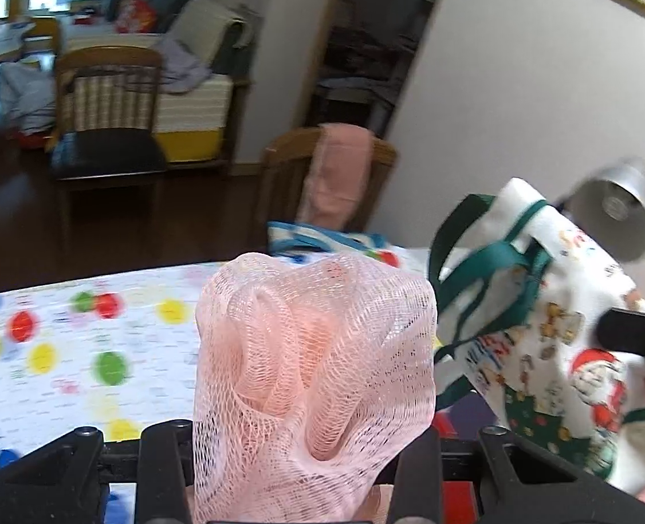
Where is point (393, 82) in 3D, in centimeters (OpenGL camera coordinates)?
(57.7, 142.5, -316.5)

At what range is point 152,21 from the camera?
2.38 metres

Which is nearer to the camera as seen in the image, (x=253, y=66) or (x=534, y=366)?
(x=534, y=366)

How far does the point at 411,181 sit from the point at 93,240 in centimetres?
122.5

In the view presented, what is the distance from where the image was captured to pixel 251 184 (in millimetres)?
2200

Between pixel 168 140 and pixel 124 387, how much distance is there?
5.098ft

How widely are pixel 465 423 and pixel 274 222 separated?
84.6 cm

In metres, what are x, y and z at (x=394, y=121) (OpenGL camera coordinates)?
(0.223, 0.427, -1.246)

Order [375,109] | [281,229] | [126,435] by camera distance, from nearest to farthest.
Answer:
[126,435], [281,229], [375,109]

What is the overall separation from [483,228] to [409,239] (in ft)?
3.49

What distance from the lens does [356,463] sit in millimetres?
85

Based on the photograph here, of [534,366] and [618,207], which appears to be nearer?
[534,366]

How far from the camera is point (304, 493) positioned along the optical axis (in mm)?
86

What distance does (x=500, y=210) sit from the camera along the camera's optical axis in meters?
0.21

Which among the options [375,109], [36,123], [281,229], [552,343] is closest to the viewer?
[552,343]

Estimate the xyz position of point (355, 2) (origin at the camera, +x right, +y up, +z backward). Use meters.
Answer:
(0.340, 2.379, -3.401)

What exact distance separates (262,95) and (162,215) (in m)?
0.79

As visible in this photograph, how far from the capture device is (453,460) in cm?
8.7

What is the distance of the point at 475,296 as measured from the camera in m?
0.22

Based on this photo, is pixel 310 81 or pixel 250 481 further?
pixel 310 81

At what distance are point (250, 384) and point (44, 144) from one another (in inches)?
96.12

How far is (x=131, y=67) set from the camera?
145.4 cm

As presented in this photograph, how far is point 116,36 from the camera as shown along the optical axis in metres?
2.12
